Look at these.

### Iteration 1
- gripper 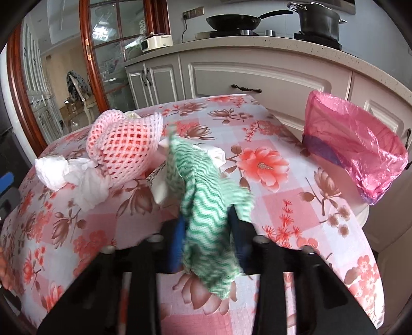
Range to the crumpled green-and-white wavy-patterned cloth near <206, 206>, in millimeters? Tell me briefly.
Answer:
Roughly 102 millimetres.
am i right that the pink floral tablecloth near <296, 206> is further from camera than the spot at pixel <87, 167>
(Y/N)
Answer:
N.
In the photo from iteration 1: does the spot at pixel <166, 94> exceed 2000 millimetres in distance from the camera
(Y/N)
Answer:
N.
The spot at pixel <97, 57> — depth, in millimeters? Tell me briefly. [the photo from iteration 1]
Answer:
909 millimetres from the camera.

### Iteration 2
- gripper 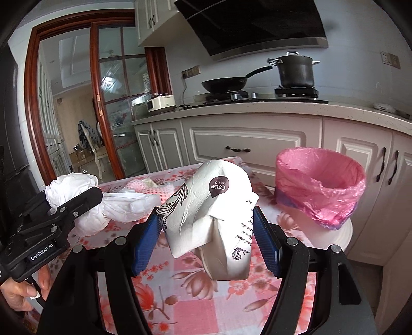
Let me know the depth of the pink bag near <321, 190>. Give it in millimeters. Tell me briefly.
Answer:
Around 223 millimetres.
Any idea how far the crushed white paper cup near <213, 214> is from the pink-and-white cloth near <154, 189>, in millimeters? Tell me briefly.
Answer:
About 277 millimetres, straight-line.

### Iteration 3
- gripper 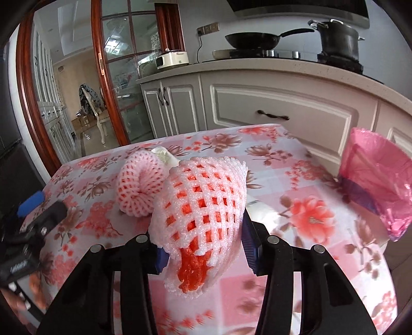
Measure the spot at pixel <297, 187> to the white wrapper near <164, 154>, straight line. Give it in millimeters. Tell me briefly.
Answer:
Looks like 233 millimetres.
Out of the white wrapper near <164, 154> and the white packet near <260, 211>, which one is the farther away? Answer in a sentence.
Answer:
The farther one is the white wrapper.
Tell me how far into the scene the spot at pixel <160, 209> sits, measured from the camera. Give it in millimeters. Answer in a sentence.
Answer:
It's 86 millimetres away.
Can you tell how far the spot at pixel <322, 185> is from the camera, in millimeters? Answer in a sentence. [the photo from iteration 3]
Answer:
The depth is 221 millimetres.
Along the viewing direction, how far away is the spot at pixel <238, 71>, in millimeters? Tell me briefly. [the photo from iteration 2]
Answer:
Somewhere near 1080 millimetres.
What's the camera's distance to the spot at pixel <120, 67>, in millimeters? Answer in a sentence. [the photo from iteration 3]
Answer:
I'd estimate 1087 millimetres.
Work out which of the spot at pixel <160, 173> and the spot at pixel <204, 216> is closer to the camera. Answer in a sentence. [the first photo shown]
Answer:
The closer one is the spot at pixel <204, 216>.
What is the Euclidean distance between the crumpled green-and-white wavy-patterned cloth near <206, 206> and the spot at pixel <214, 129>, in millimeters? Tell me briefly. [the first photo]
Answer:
Somewhere around 219 millimetres.
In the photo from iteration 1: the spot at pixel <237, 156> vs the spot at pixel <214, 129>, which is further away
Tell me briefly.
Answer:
the spot at pixel <214, 129>
